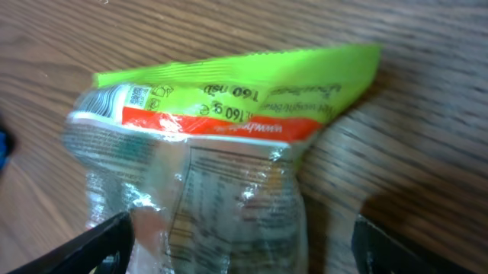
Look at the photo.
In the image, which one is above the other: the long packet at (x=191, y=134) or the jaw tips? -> the long packet at (x=191, y=134)
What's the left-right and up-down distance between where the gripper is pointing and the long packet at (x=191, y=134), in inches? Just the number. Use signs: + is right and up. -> (-0.8, +1.2)
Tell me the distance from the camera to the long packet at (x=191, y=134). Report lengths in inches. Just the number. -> 4.0
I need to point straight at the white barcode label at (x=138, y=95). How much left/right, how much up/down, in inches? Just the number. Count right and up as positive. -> (-1.8, +1.7)
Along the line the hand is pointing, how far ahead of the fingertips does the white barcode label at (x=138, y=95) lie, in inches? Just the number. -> 1.4
